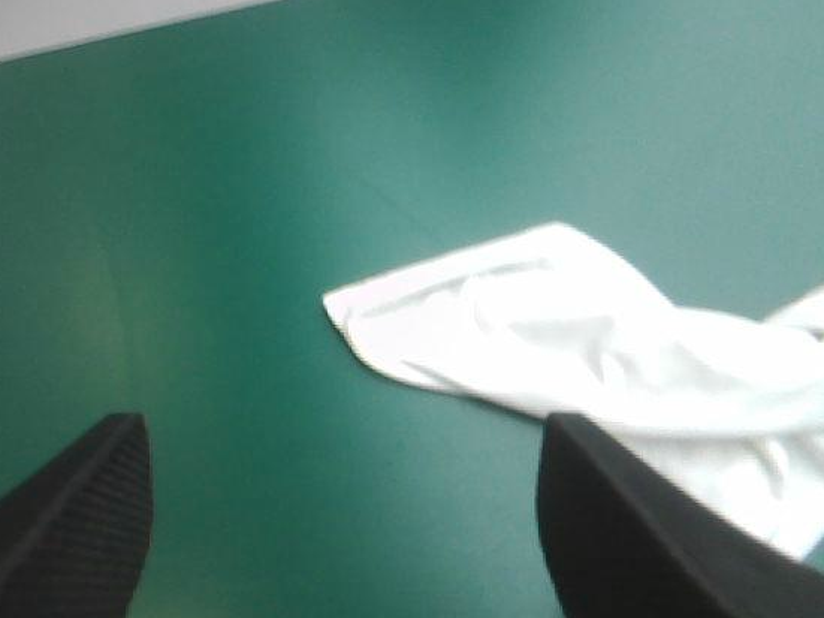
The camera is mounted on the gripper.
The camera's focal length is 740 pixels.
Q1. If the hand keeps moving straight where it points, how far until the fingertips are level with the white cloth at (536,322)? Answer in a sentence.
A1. Along the tool axis, the white cloth at (536,322) sits beyond the tool tip by 325 mm.

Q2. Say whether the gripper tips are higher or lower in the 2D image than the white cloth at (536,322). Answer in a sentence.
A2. In the 2D image, the gripper tips appear lower than the white cloth at (536,322).

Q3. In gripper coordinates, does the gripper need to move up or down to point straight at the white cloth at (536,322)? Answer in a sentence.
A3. In the gripper frame, pointing straight at the white cloth at (536,322) requires the gripper to move down.

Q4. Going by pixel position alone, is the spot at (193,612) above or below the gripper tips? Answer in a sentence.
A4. The spot at (193,612) appears below the gripper tips in the frame.

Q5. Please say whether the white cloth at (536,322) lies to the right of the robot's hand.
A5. yep

